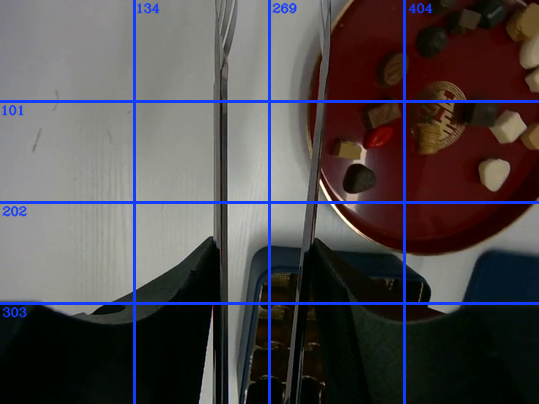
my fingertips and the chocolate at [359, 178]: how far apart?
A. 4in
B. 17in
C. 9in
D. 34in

C. 9in

